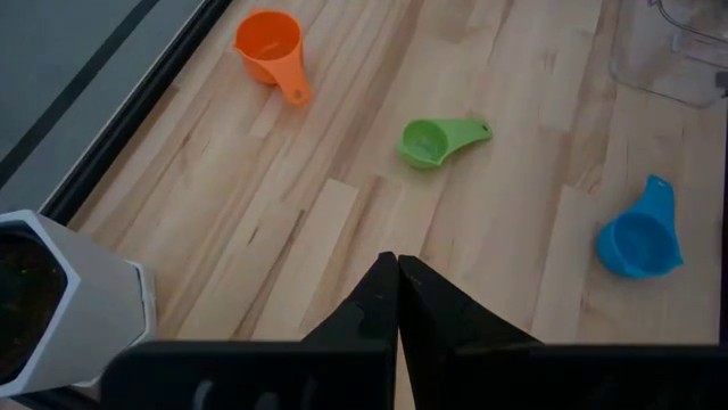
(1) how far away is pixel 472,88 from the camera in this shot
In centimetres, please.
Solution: About 50.8 cm from the camera.
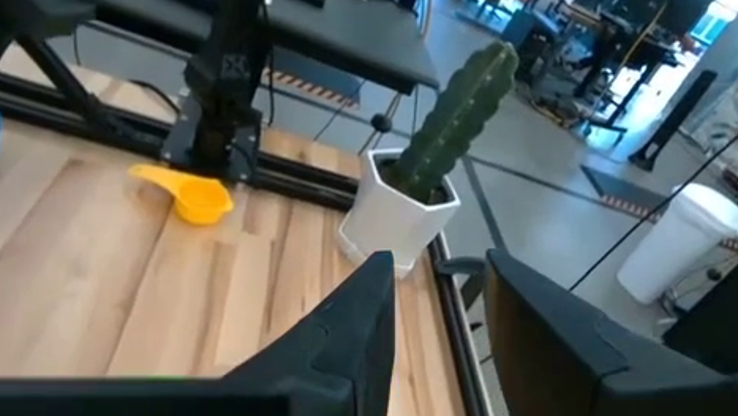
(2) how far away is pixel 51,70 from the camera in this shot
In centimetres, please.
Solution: About 64.8 cm from the camera.
